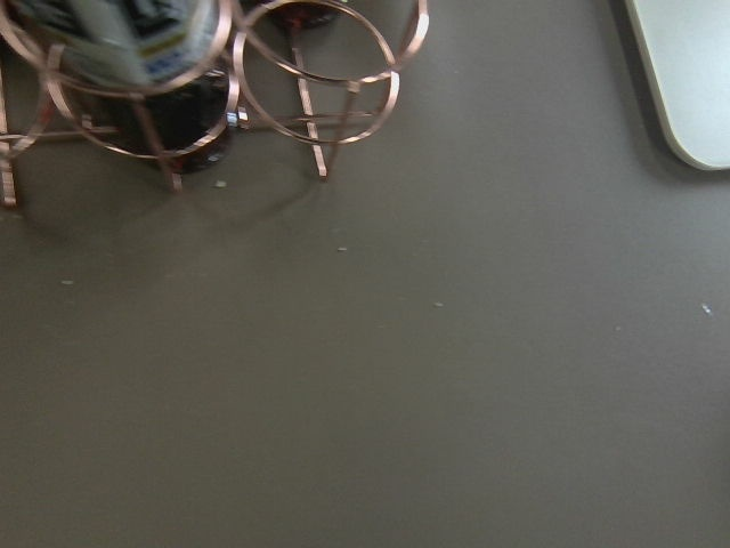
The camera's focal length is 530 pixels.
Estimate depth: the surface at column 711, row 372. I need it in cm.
The surface at column 711, row 372 appears at a camera distance of 37.2 centimeters.
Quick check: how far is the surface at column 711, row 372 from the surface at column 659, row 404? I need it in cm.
The 3D distance between the surface at column 711, row 372 and the surface at column 659, row 404 comes to 5.0 centimeters.
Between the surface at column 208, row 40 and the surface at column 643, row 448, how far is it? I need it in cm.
distance from the surface at column 643, row 448 to the surface at column 208, row 40 is roughly 35.1 centimeters
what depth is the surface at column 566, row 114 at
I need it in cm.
The camera sees the surface at column 566, row 114 at a depth of 38.7 centimeters.
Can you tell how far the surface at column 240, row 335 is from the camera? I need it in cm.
The camera is separated from the surface at column 240, row 335 by 30.8 centimeters.
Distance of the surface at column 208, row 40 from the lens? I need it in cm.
The z-distance from the camera to the surface at column 208, row 40 is 21.2 centimeters.
